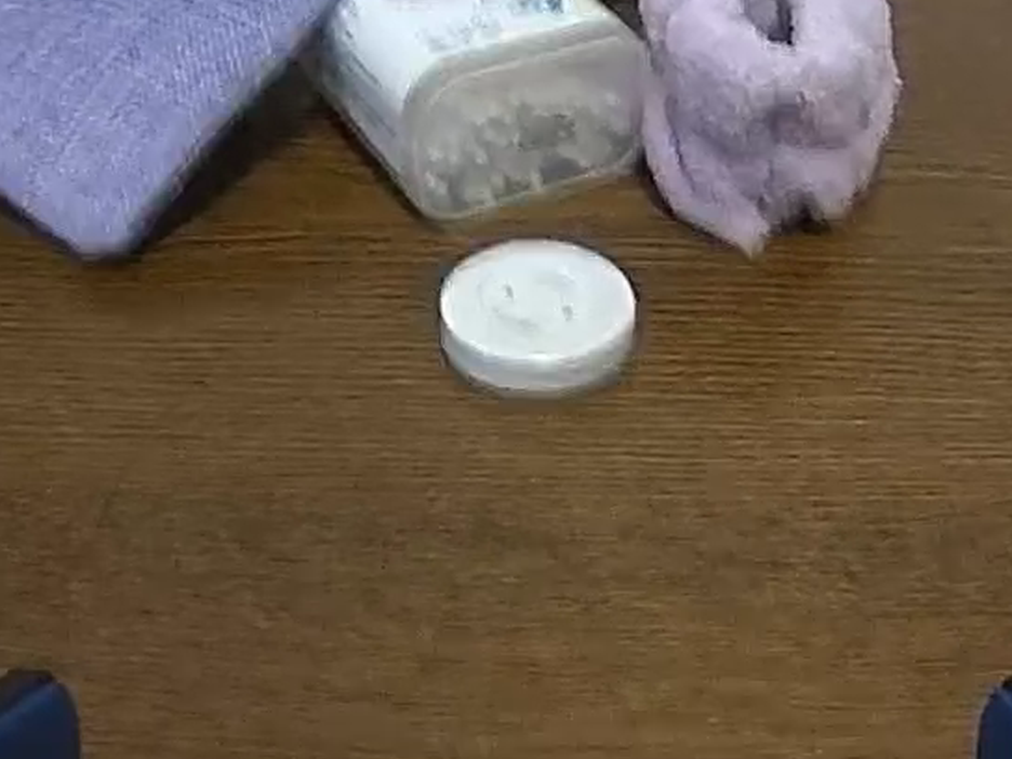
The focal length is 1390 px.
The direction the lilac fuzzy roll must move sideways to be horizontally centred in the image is left.
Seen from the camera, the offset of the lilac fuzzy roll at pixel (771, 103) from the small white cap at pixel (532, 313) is 5.0 centimetres to the right, 4.5 centimetres up and 0.3 centimetres forward.
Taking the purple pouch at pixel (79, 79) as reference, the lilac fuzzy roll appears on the right side in the photo.
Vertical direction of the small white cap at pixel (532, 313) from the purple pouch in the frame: down
